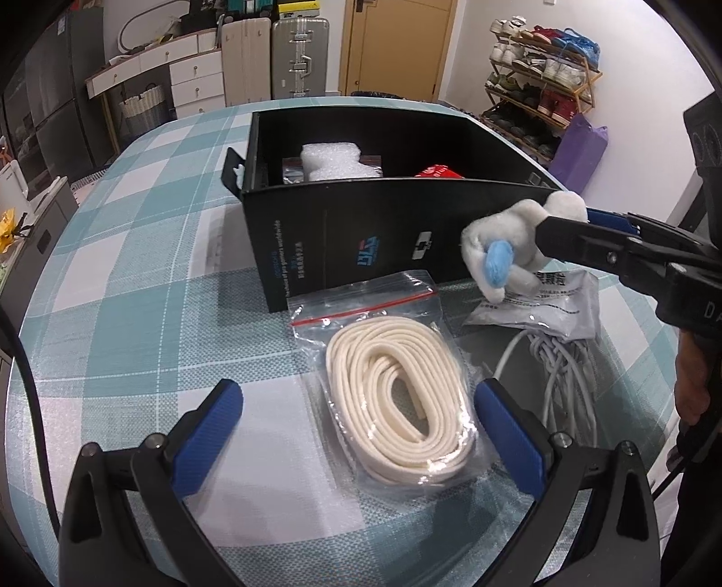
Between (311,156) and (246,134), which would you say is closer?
(311,156)

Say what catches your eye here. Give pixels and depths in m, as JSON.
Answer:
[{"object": "grey plastic pouch", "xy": [555, 302], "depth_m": 0.130}, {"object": "open black box", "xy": [361, 235], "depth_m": 0.118}, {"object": "checked teal-and-white desk", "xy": [135, 252], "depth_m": 0.162}]

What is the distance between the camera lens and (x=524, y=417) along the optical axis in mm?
74

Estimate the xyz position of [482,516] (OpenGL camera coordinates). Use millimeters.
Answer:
(56, -100, -90)

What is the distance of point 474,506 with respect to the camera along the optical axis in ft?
0.305

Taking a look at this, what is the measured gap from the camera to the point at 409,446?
9.1cm

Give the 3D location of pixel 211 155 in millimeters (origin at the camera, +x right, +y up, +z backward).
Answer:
(-174, 171, -260)

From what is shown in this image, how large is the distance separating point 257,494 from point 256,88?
1936 millimetres

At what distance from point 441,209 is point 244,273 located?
0.118m

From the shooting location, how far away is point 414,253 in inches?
5.45

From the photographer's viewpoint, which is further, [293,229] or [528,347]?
[528,347]

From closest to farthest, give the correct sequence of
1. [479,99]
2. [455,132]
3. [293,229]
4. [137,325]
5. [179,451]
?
[179,451] < [293,229] < [137,325] < [455,132] < [479,99]

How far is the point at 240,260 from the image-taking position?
0.542 ft

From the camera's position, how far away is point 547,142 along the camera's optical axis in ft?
3.517

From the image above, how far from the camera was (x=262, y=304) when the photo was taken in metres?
0.147

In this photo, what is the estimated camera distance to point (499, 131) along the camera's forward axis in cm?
135.4

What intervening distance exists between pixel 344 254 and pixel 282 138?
11.8 cm

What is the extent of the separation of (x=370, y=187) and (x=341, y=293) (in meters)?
0.060
